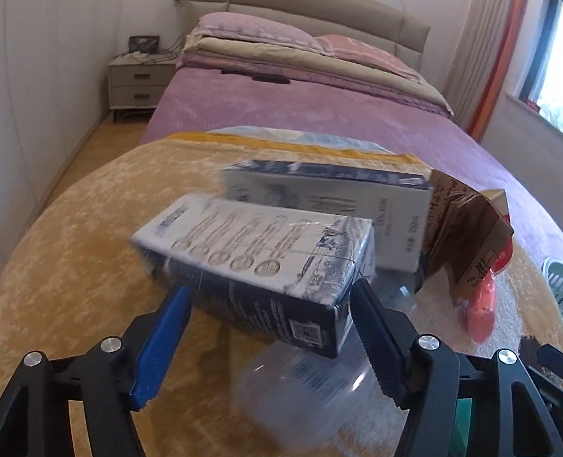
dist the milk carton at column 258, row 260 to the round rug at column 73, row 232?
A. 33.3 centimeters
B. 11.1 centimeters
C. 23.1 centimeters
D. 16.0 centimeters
D. 16.0 centimeters
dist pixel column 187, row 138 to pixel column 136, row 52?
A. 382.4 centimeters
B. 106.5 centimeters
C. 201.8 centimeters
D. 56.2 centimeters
C. 201.8 centimeters
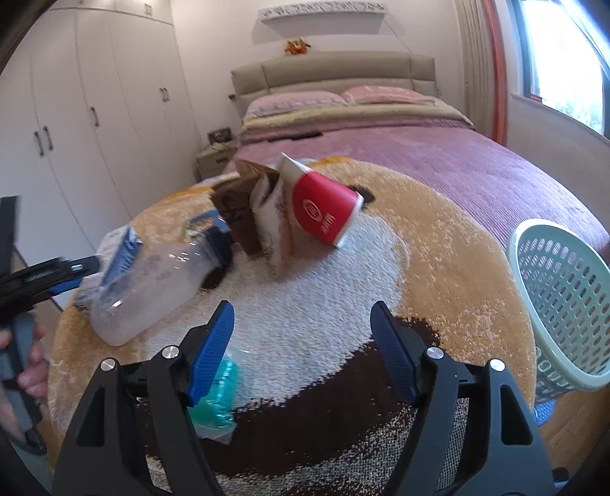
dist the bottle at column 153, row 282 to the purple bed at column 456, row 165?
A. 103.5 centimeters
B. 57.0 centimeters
A. 103.5 centimeters
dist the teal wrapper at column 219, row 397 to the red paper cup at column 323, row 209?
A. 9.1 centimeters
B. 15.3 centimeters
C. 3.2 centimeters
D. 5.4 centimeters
B. 15.3 centimeters
